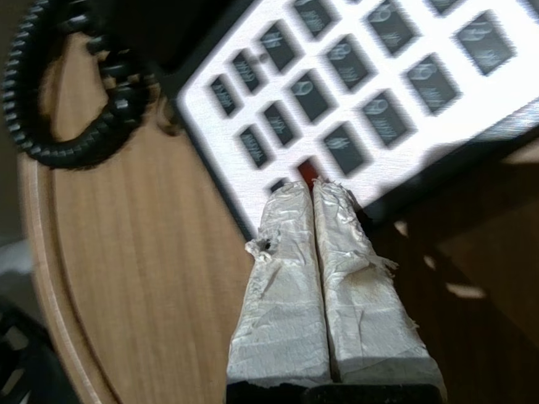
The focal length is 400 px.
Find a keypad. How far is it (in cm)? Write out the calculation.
Position in the image: (481, 39)
Opposite edges: (471, 22), (501, 63)
Apparent size = √((501 − 471)² + (63 − 22)²) = 51 px
Actual size ≈ 1.3 cm
Depth = focal length × actual size ÷ apparent size = 400 × 1.3 ÷ 51 = 10.2 cm
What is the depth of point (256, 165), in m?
0.14
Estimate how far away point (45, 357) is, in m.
0.42
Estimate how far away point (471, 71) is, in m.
0.10
